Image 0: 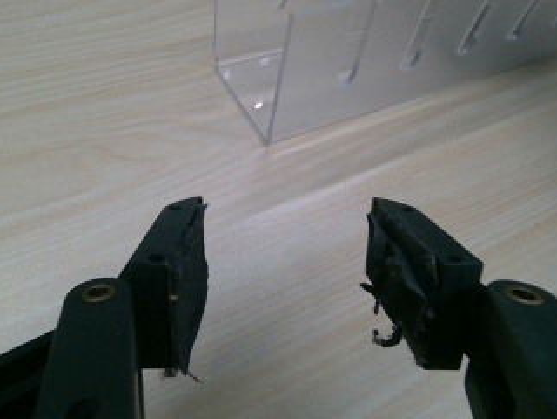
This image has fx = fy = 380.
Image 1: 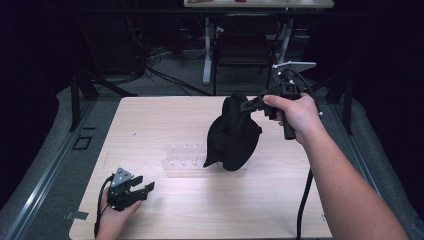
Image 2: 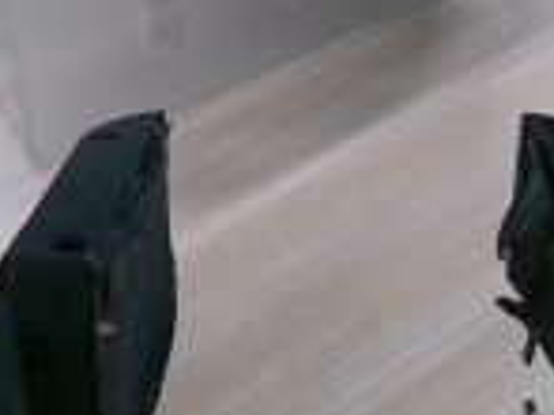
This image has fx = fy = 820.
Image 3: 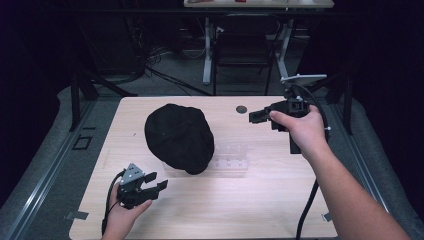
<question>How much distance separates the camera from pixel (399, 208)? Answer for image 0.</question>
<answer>9.8 centimetres</answer>
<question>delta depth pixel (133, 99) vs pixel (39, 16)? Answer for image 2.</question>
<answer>4.2 centimetres</answer>
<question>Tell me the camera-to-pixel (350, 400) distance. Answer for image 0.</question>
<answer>13.2 centimetres</answer>
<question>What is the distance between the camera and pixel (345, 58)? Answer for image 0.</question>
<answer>16.3 centimetres</answer>
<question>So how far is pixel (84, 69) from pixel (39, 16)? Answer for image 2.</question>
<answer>2.3 centimetres</answer>
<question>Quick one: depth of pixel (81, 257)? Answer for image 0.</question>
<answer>14.3 centimetres</answer>
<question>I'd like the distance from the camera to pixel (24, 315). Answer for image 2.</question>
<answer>7.5 centimetres</answer>
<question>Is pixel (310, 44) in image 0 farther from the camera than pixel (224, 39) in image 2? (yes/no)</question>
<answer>no</answer>
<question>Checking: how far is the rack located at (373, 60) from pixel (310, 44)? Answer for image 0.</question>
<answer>4.2 centimetres</answer>
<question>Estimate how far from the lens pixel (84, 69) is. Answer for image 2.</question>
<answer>17.9 centimetres</answer>
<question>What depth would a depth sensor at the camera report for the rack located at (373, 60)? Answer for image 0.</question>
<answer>17.3 centimetres</answer>
